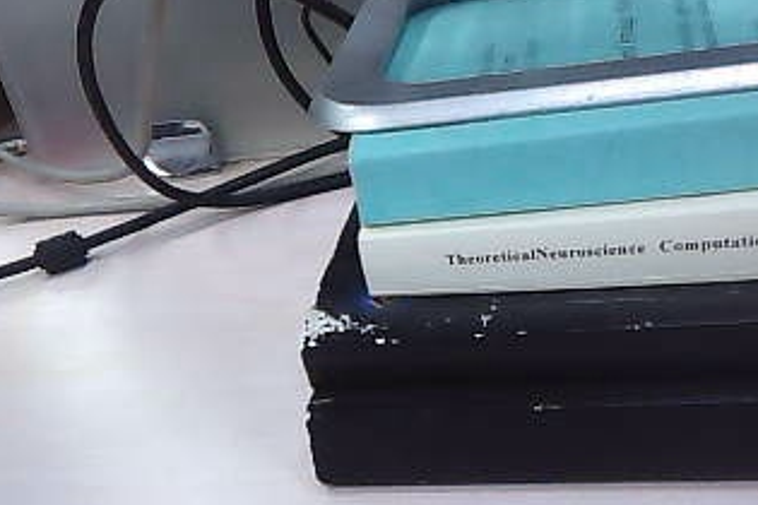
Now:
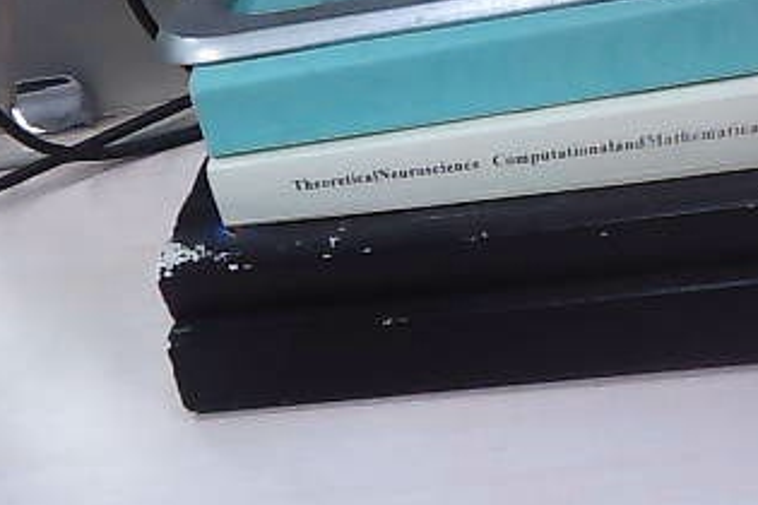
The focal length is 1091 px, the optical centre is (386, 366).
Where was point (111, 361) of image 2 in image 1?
[240, 422]
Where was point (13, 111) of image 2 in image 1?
[145, 156]
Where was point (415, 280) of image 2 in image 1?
[569, 365]
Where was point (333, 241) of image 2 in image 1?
[485, 320]
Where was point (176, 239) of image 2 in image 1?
[320, 306]
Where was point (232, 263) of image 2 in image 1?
[378, 336]
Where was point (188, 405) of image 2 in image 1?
[323, 477]
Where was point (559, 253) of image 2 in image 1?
[728, 348]
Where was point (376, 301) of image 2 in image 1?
[526, 384]
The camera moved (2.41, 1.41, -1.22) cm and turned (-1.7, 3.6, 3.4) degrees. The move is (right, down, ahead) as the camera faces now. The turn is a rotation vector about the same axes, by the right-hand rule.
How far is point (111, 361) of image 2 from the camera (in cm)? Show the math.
Same point in image 1: (240, 422)
Lens distortion: small
With the camera's turn undone = (240, 422) rotated by (1.7, -3.6, -3.4) degrees = (172, 401)
Disparity in x = 172 - 111 = 61 px
Pixels from centre = 172 - 386 = -214 px
Depth = (focal length · move right - pixels from centre · move ahead) / disparity = (1091 · 2.41 - (-214) · (-1.22)) / 61 = (2629.31 - 261.08) / 61 = 2368.23 / 61 = 38.8 cm
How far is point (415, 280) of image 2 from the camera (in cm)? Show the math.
Same point in image 1: (569, 365)
Lens distortion: small
With the camera's turn undone = (569, 365) rotated by (1.7, -3.6, -3.4) degrees = (498, 324)
Disparity in x = 498 - 415 = 83 px
Pixels from centre = 498 - 386 = 112 px
Depth = (focal length · move right - pixels from centre · move ahead) / disparity = (1091 · 2.41 - 112 · (-1.22)) / 83 = (2629.31 - (-136.64)) / 83 = 2765.95 / 83 = 33.3 cm
